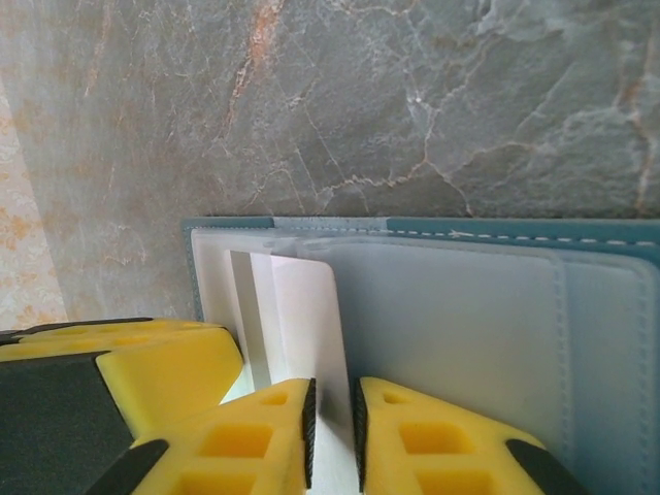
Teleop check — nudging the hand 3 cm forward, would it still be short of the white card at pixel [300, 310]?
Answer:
no
